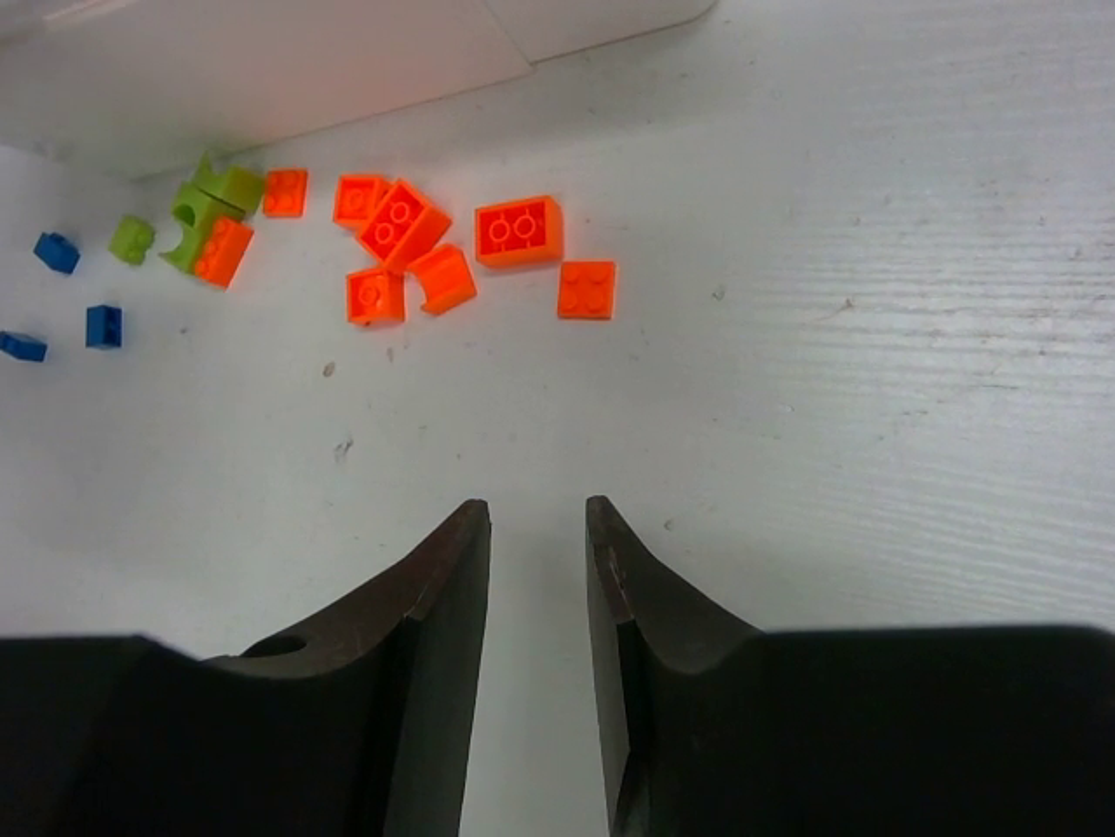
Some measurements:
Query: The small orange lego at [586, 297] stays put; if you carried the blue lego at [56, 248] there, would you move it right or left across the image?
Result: right
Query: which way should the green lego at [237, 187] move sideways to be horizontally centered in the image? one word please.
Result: right
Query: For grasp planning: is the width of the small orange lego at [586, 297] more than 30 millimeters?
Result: no
